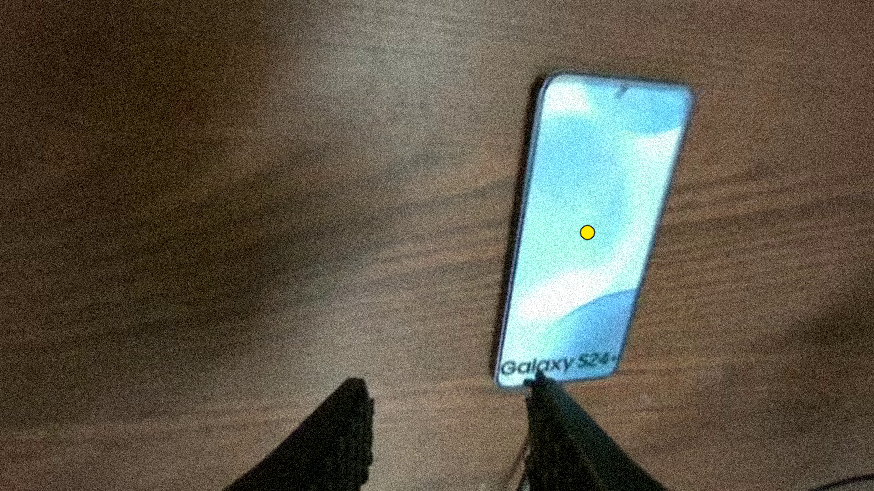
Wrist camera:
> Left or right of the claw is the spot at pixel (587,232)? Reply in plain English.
Going by the photo, right.
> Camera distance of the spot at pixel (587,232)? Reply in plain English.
212 mm.
